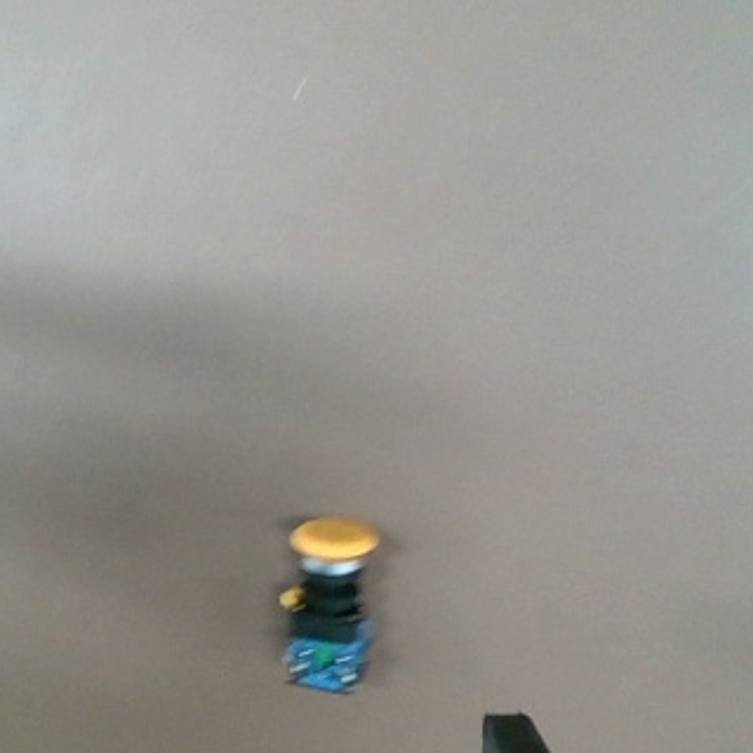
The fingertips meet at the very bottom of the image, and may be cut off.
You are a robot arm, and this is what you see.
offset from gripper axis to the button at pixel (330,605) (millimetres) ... 39 right; 69 down
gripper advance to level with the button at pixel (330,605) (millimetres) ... 260
